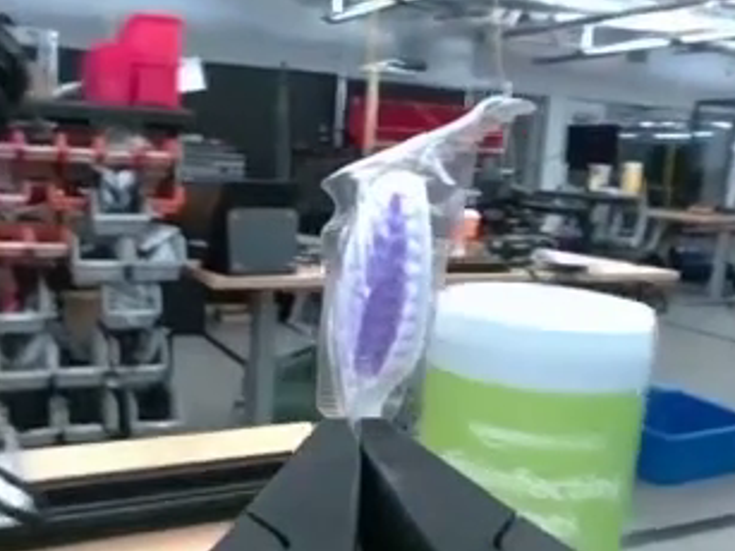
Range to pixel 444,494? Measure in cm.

Roughly 7.9 cm.

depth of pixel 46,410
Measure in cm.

The depth is 204.1 cm.

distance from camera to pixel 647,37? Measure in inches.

The camera is 221.0 in from pixel 647,37.

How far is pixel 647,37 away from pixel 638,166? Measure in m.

Looks like 0.981 m.

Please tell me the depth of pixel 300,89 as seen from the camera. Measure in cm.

Around 494.5 cm.

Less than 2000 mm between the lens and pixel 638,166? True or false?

false

